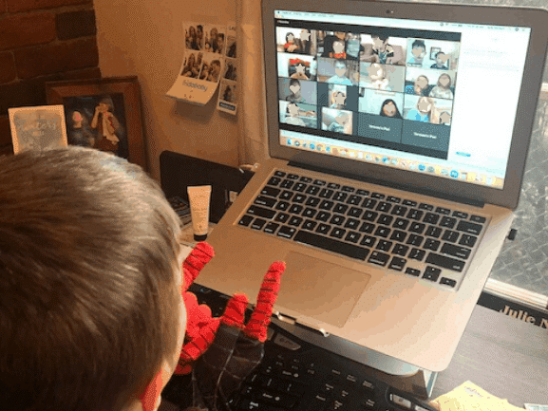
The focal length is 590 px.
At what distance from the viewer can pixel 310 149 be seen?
3.20 ft

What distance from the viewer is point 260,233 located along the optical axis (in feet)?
2.97

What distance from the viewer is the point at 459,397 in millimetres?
783

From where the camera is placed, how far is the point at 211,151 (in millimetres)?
1338

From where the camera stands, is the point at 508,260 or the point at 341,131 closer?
the point at 341,131

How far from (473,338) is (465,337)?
0.04 ft

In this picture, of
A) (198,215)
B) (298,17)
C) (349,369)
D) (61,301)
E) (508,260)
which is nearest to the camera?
(61,301)

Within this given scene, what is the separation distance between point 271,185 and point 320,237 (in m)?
0.15

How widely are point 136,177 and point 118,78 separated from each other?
97 cm

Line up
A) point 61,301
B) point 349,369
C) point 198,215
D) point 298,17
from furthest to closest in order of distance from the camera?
point 198,215 > point 298,17 > point 349,369 > point 61,301

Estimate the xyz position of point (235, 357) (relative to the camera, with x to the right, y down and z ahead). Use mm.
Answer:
(-45, 175, 678)

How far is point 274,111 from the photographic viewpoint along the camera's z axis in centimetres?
98

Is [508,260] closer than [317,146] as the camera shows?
No

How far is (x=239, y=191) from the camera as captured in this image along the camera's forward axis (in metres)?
1.16

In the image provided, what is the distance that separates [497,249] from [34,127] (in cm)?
91

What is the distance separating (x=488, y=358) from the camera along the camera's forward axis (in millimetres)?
870

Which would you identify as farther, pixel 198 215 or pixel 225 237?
pixel 198 215

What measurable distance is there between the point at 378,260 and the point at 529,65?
1.04ft

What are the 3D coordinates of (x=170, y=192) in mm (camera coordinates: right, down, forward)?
(-232, -30, 1308)

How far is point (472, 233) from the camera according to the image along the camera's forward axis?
32.2 inches

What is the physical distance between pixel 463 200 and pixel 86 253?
0.64 metres

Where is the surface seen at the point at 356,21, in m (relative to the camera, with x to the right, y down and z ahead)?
(0.12, -0.27, 0.85)

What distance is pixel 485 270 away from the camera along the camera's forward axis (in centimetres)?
77
